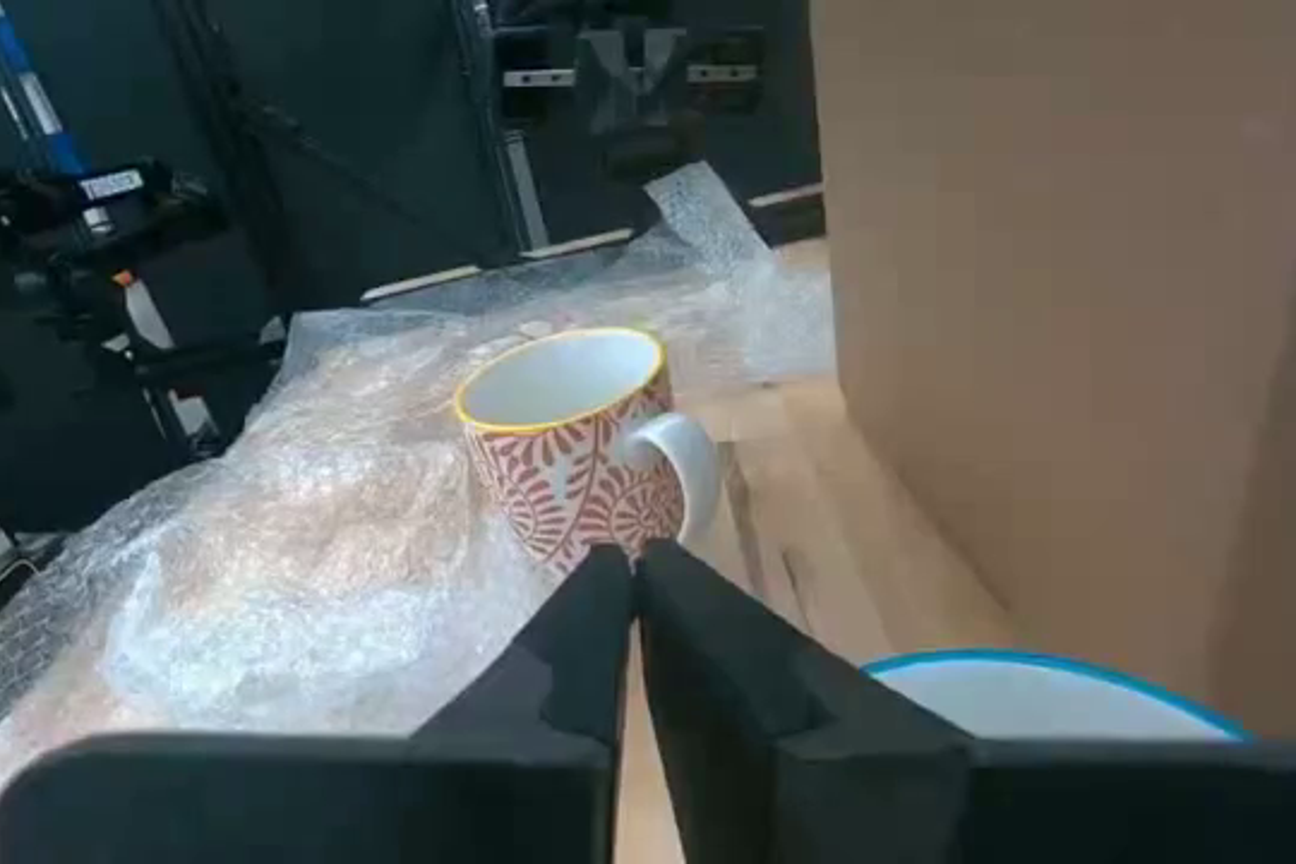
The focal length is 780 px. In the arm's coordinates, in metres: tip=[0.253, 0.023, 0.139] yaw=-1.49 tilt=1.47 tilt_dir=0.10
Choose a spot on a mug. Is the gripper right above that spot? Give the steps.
Mug: pixel (596, 464)
Where the gripper would land: below the picture
Gap right in the picture ≈ -0.013 m
Gap up in the picture ≈ 0.147 m
Picture right, in the arm's axes = (cos(yaw), sin(yaw)) = (cos(-1.49), sin(-1.49)) = (0.081, -0.997)
Picture up, in the arm's axes = (-sin(yaw), cos(yaw)) = (0.997, 0.081)
Move = gap right × picture right + gap up × picture up = -0.013 × (0.081, -0.997) + 0.147 × (0.997, 0.081) = (0.146, 0.025) m
Target = tip + move = (0.253, 0.023) + (0.146, 0.025) = (0.399, 0.048) m
Length of the move = √(0.146² + 0.025²) = 0.148 m
Lined up (within 0.02 m)? 0.148 ≥ 0.02, so no
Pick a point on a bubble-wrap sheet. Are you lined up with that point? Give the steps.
Bubble-wrap sheet: pixel (250, 639)
Where the gripper would land: below the picture
Gap right in the picture ≈ -0.179 m
Gap up in the picture ≈ 0.170 m
Picture right, in the arm's axes = (cos(yaw), sin(yaw)) = (cos(-1.49), sin(-1.49)) = (0.081, -0.997)
Picture up, in the arm's axes = (-sin(yaw), cos(yaw)) = (0.997, 0.081)
Move = gap right × picture right + gap up × picture up = -0.179 × (0.081, -0.997) + 0.170 × (0.997, 0.081) = (0.155, 0.192) m
Target = tip + move = (0.253, 0.023) + (0.155, 0.192) = (0.408, 0.215) m
Length of the move = √(0.155² + 0.192²) = 0.247 m
Lined up (within 0.02 m)? 0.247 ≥ 0.02, so no
